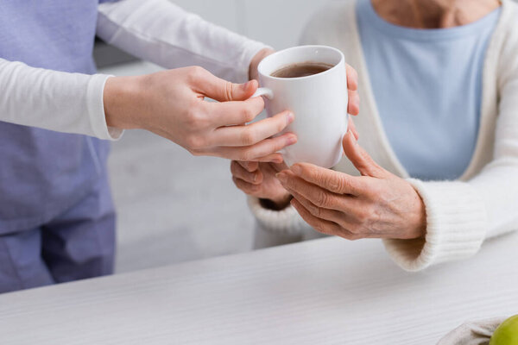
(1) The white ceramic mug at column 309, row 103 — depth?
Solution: 73.9 cm
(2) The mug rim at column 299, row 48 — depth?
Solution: 78.9 cm
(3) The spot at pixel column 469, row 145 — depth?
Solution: 106.5 cm
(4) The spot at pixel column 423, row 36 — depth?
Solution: 107.7 cm
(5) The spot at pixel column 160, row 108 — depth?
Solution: 73.8 cm
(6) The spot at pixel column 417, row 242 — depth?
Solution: 84.4 cm
